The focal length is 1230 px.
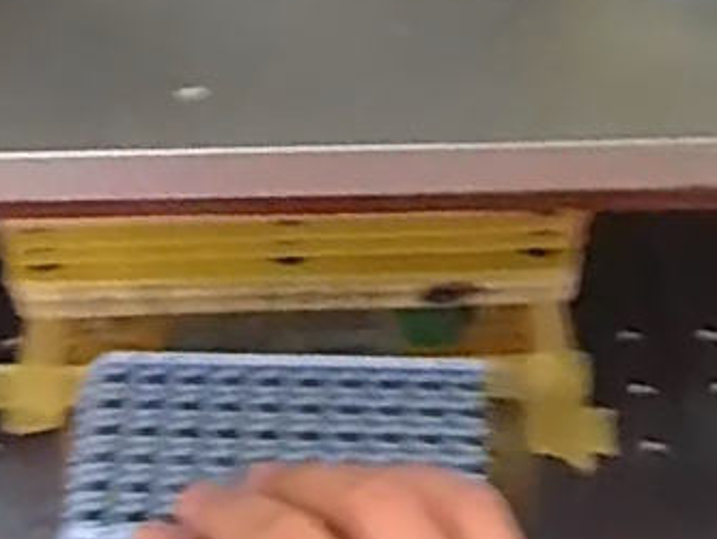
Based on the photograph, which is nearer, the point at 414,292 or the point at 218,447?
the point at 218,447

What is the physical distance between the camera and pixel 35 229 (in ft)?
1.353

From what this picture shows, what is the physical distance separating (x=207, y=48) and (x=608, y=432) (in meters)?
0.207

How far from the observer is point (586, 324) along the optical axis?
0.477 metres

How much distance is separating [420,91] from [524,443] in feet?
0.501

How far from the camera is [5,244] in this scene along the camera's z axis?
1.366 ft

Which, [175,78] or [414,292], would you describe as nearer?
[175,78]

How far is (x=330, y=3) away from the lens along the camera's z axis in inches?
14.37

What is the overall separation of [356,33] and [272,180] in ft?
0.185

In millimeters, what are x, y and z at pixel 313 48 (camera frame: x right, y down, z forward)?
(-13, -63, 354)

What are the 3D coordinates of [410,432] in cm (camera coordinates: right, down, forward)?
(1.5, 4.7, 35.8)

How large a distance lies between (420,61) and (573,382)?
0.513 ft

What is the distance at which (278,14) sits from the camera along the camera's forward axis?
36.1 cm

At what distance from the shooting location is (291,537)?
291mm

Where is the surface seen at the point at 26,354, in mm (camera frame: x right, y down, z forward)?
(-129, 33, 472)

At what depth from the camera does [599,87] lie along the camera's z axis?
35.8 centimetres

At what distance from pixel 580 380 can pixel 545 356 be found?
15 millimetres

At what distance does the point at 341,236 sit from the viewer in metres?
0.419

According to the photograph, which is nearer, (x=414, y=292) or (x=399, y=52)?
(x=399, y=52)

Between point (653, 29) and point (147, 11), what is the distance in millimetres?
148

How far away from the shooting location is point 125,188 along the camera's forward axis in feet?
1.089
